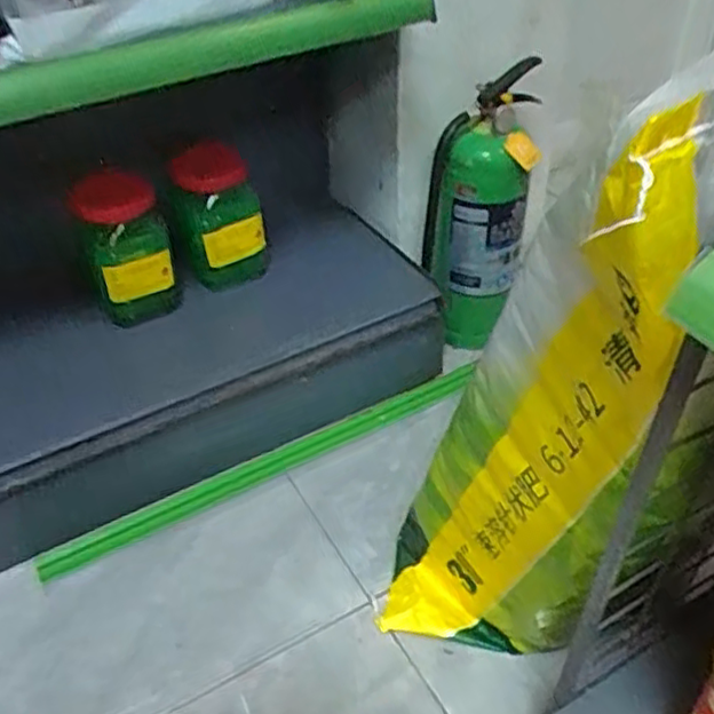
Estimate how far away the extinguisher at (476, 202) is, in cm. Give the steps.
Edges: (516, 62), (456, 349)
Physical span ≈ 43.7 cm
Apparent span = √((516 - 456)² + (349 - 62)²) = 293 px
Focal length ≈ 760 px
Depth = focal length × physical span / apparent span = 760 × 43.7 / 293 = 113.4 cm
